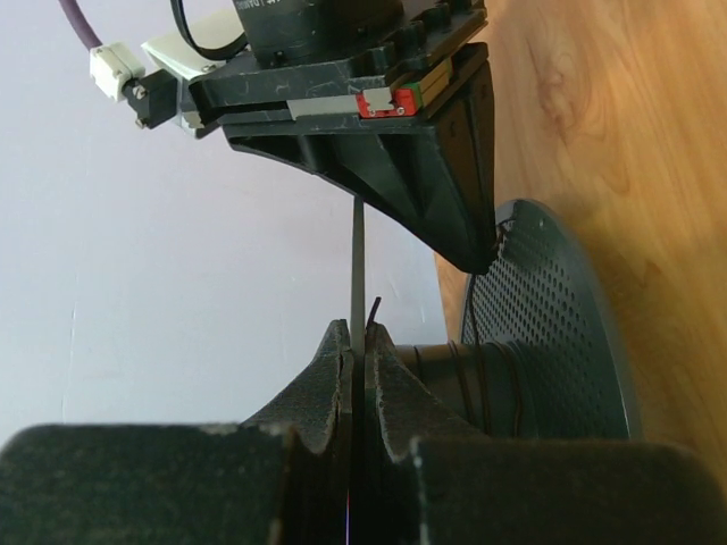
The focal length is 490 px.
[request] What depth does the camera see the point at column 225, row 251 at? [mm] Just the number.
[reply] 342
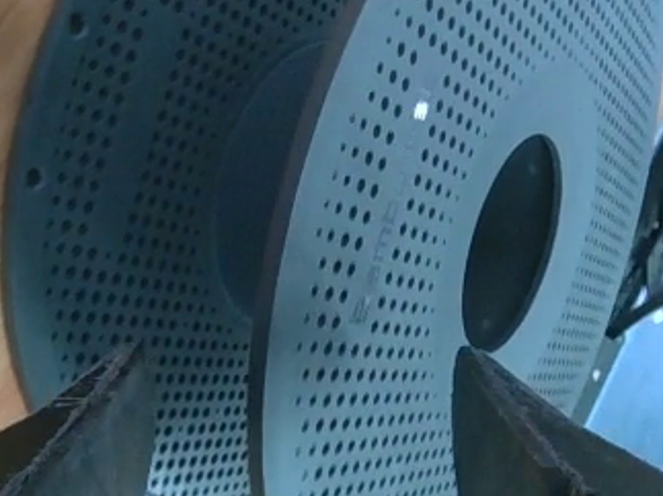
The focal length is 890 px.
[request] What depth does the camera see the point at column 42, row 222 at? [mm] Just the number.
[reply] 172
